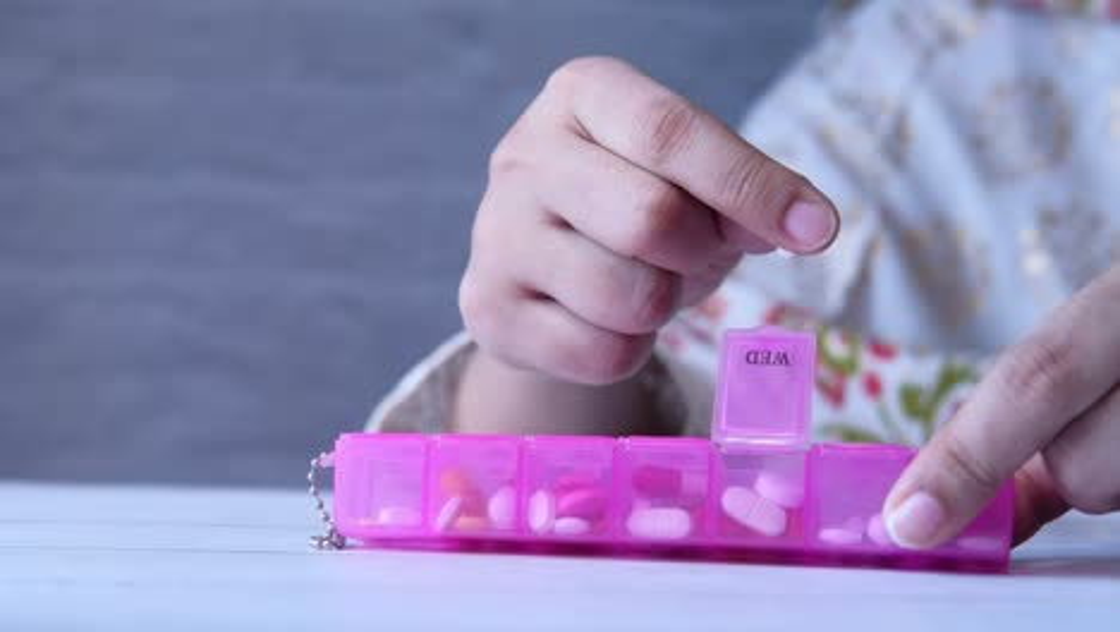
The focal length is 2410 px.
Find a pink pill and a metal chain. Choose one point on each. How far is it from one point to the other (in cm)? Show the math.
Pink pill: pixel (752, 511), depth ≈ 52.3 cm
Metal chain: pixel (324, 511), depth ≈ 57.6 cm
Difference across the image ≈ 9.8 cm
Depth difference = 57.6 - 52.3 = 5.3 cm
Distance = √(difference across the image² + depth difference²) = √(9.8² + 5.3²) = 11.1 cm
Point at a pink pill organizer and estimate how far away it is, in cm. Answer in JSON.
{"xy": [656, 487], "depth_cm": 52.6}
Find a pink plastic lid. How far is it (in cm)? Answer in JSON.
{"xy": [764, 386], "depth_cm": 53.3}
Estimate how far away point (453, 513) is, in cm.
53.0
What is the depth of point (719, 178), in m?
0.55
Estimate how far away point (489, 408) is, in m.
0.75
